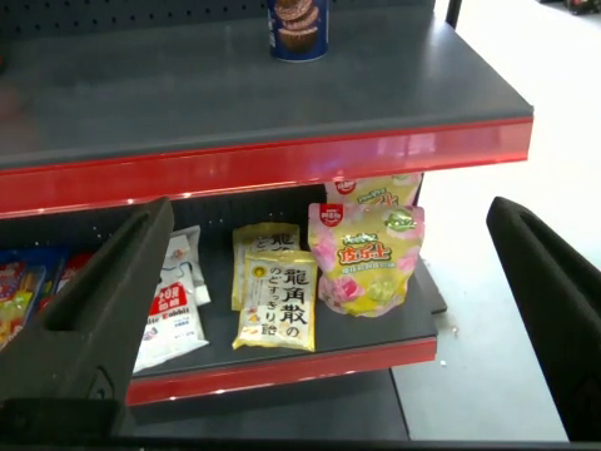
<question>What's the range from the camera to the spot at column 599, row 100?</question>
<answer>2.20 metres</answer>
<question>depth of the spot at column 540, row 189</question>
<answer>1.76 metres</answer>
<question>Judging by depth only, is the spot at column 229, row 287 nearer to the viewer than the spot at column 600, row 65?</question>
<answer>yes</answer>
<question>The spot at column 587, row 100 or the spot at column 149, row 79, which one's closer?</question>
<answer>the spot at column 149, row 79</answer>
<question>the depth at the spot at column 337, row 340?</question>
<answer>0.68 metres</answer>
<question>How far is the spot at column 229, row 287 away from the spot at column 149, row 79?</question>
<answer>0.41 metres</answer>
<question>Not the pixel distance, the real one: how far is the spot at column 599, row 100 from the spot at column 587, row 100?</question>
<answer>0.06 metres</answer>
